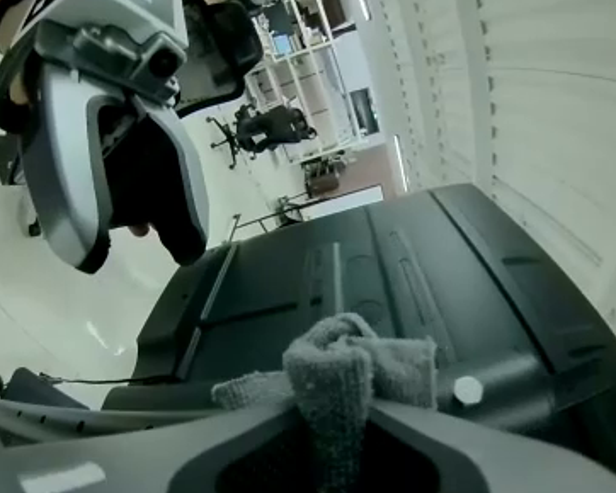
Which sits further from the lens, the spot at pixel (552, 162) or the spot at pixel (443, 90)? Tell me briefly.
The spot at pixel (443, 90) lies farther out.
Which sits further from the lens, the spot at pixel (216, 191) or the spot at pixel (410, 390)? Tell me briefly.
The spot at pixel (216, 191) lies farther out.
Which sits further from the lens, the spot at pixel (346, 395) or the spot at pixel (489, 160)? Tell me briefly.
The spot at pixel (489, 160) lies farther out.
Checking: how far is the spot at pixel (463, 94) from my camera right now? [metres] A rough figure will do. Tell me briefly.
It's 2.4 m away.
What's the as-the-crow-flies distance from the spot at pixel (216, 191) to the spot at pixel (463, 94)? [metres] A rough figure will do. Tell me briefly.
Straight line: 3.0 m.
